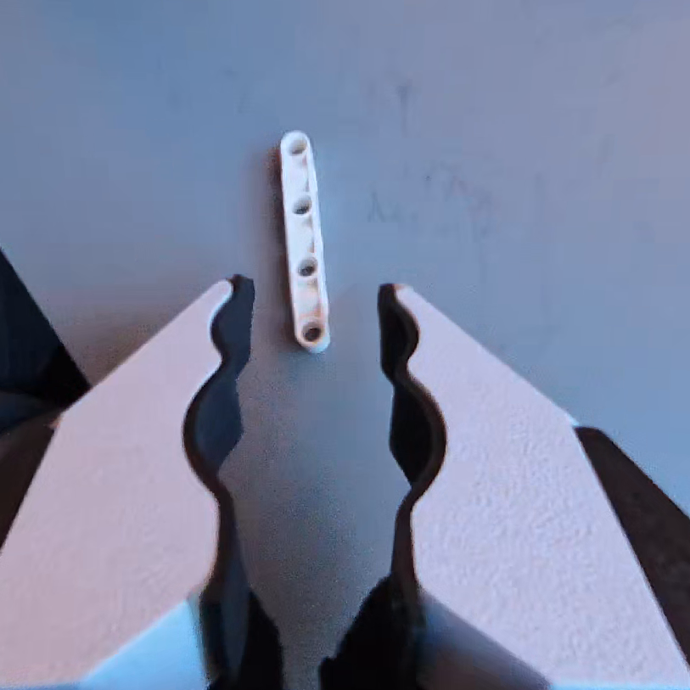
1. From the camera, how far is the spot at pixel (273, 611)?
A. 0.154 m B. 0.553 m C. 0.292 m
A
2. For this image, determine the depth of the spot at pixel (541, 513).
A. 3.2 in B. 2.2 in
A
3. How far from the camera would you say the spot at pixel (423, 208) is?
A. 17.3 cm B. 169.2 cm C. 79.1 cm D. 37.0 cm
A
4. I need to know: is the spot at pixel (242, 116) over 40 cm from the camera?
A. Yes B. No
B
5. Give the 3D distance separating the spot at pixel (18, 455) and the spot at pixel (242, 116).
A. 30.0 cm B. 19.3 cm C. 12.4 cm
C
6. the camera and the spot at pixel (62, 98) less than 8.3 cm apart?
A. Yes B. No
B
